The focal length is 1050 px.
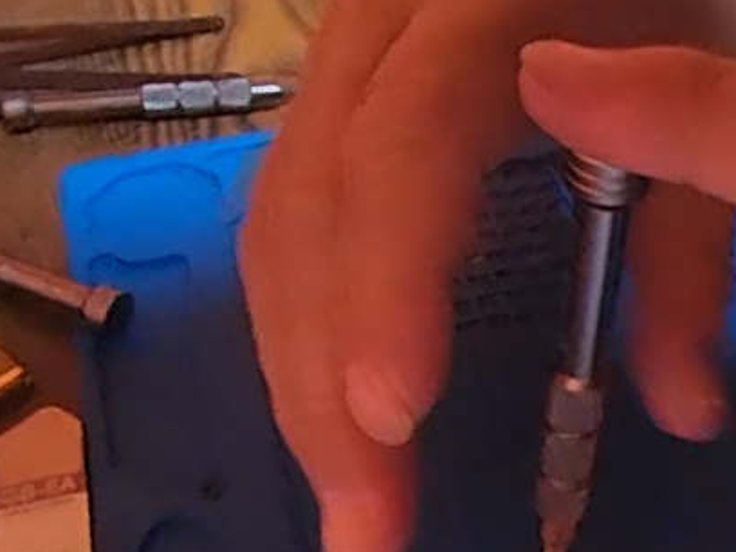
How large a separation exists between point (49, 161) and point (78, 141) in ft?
0.036

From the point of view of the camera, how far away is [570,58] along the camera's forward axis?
0.131 meters

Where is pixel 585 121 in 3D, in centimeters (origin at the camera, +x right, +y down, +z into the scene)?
(2.7, -1.9, 12.7)

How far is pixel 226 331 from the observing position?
25.7 cm

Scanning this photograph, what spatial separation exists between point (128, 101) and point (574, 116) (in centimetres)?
23.3

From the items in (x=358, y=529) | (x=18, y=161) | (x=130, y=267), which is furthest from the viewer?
(x=18, y=161)

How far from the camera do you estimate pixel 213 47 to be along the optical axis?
37.0 centimetres

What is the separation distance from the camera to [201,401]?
0.807 ft

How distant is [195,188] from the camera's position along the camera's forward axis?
12.04 inches

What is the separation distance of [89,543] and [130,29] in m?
0.208

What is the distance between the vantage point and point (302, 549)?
216 mm

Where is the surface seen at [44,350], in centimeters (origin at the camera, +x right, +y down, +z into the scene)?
(-7.9, 1.8, 26.2)

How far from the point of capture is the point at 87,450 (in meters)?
0.241

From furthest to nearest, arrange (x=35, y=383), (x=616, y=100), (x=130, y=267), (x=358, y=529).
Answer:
(x=130, y=267) > (x=35, y=383) > (x=358, y=529) > (x=616, y=100)

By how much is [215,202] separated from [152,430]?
0.259 feet

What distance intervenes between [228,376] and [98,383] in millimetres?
32

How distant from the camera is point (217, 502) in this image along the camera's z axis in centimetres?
22.8

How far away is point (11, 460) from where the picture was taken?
0.239 metres

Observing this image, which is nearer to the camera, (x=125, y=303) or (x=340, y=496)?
(x=340, y=496)

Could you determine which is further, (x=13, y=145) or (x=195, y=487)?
(x=13, y=145)

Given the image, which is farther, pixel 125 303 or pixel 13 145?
pixel 13 145

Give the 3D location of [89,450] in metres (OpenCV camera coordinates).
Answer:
(-0.063, 0.039, 0.241)

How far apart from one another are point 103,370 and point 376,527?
0.416 feet
